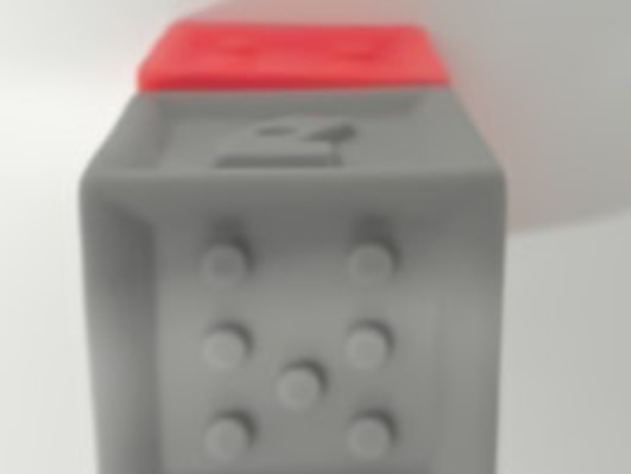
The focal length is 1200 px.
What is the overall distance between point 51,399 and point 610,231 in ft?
0.435

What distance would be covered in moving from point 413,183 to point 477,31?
0.107 meters

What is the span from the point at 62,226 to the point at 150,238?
112mm

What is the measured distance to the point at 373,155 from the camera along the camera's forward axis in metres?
0.169

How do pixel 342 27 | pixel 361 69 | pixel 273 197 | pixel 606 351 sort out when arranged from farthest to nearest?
pixel 606 351 > pixel 342 27 > pixel 361 69 > pixel 273 197

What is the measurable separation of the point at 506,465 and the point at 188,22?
0.414 feet

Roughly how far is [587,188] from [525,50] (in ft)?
0.111

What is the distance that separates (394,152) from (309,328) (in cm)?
2.7

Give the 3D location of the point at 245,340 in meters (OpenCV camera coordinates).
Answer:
(-0.010, 0.014, 0.164)

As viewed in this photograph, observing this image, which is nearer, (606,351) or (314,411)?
(314,411)

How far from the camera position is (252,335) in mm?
164

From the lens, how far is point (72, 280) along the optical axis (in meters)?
0.269

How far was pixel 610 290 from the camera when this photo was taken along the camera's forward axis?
27.1 centimetres

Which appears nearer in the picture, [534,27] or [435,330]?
[435,330]

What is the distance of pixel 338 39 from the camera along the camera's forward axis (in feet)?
0.801

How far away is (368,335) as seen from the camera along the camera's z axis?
6.44 inches

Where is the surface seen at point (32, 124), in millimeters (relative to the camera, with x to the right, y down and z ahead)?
(-61, -24, 259)

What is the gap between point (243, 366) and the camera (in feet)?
0.543

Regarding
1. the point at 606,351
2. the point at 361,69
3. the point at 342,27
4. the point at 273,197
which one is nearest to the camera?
the point at 273,197

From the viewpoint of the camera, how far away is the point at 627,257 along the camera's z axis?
0.269 metres

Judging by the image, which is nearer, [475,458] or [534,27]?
[475,458]

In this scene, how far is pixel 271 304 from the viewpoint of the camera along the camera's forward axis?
0.163 m

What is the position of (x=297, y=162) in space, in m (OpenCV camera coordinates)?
(-0.002, -0.010, 0.167)
